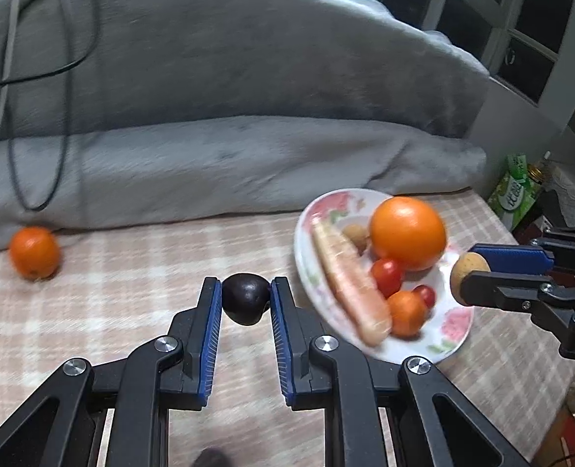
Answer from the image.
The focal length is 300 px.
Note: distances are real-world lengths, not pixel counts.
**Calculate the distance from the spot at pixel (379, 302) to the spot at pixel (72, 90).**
280 millimetres

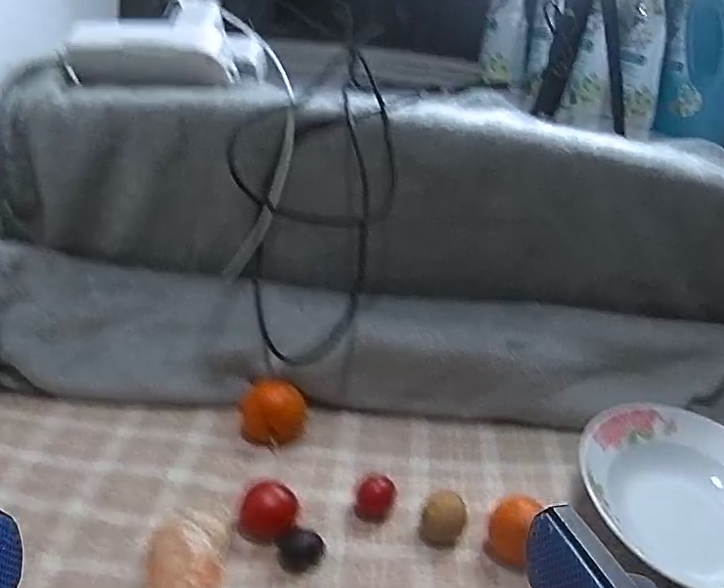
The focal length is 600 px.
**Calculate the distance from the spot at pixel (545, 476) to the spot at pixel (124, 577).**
270 millimetres

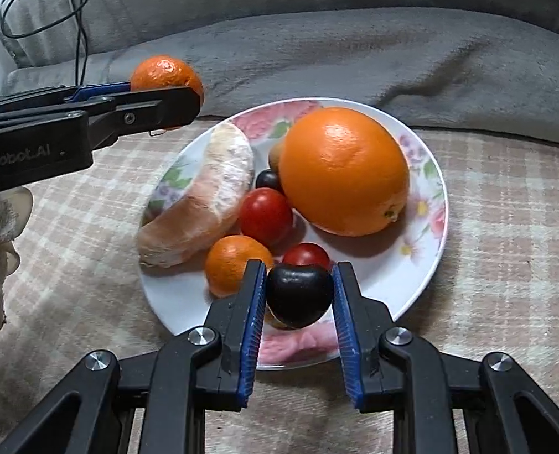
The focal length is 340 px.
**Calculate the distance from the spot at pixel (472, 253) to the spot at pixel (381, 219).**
67 millimetres

